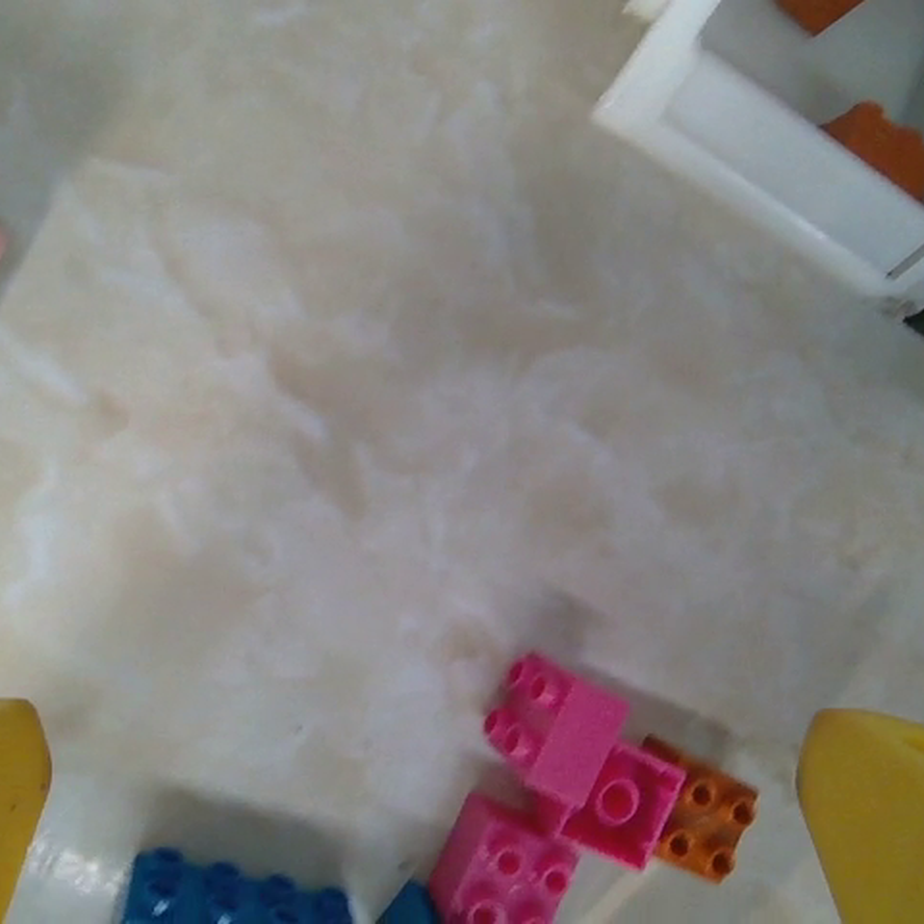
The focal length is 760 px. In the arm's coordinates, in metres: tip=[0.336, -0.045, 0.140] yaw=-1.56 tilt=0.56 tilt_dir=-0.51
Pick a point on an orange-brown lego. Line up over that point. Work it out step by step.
Orange-brown lego: pixel (713, 813)
Where the gripper would land: (287, 596)
Offset right in the image ≈ 0.126 m
Offset up in the image ≈ -0.067 m
Image right, in the arm's axes = (cos(yaw), sin(yaw)) = (cos(-1.56), sin(-1.56)) = (0.011, -1.000)
Image up, in the arm's axes = (-sin(yaw), cos(yaw)) = (1.000, 0.011)
Move = offset right · image right + offset up · image up = 0.126 · (0.011, -1.000) + (-0.067) · (1.000, 0.011) = (-0.066, -0.127) m
Goal = tip + move = (0.336, -0.045) + (-0.066, -0.127) = (0.270, -0.172) m
Distance to move = √((-0.066)² + (-0.127)²) = 0.143 m
Lined up before moving (within 0.02 m)? 0.143 ≥ 0.02, so no
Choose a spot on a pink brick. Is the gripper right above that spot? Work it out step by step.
Pink brick: pixel (555, 726)
Where the gripper would land: (287, 596)
Offset right in the image ≈ 0.068 m
Offset up in the image ≈ -0.033 m
Image right, in the arm's axes = (cos(yaw), sin(yaw)) = (cos(-1.56), sin(-1.56)) = (0.011, -1.000)
Image up, in the arm's axes = (-sin(yaw), cos(yaw)) = (1.000, 0.011)
Move = offset right · image right + offset up · image up = 0.068 · (0.011, -1.000) + (-0.033) · (1.000, 0.011) = (-0.032, -0.068) m
Goal = tip + move = (0.336, -0.045) + (-0.032, -0.068) = (0.304, -0.113) m
Distance to move = √((-0.032)² + (-0.068)²) = 0.075 m
Lined up (within 0.02 m)? 0.075 ≥ 0.02, so no
